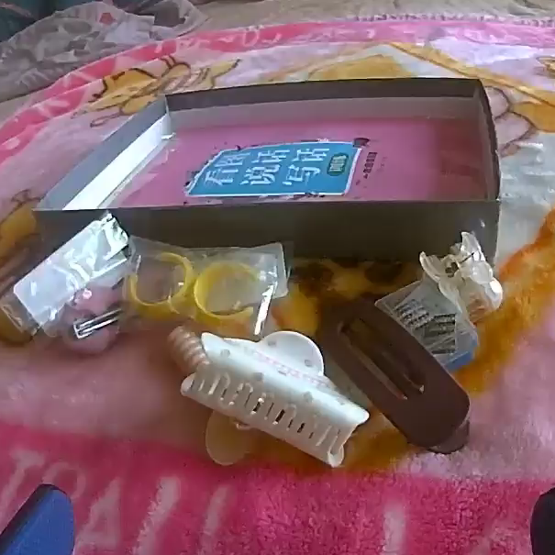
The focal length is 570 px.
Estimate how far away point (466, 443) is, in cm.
22.8
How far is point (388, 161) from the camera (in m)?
0.40
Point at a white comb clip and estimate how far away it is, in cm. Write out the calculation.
Location: (270, 385)
Endpoints: (201, 348), (363, 421)
Apparent size = √((363 − 201)² + (421 − 348)²) = 178 px
Real size ≈ 7.1 cm
Depth = focal length × real size ÷ apparent size = 570 × 7.1 ÷ 178 = 22.7 cm
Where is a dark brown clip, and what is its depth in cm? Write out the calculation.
Location: (377, 352)
Endpoints: (370, 401), (425, 348)
Apparent size = √((425 − 370)² + (401 − 348)²) = 76 px
Real size ≈ 3.3 cm
Depth = focal length × real size ÷ apparent size = 570 × 3.3 ÷ 76 = 24.8 cm
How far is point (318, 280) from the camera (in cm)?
31.5
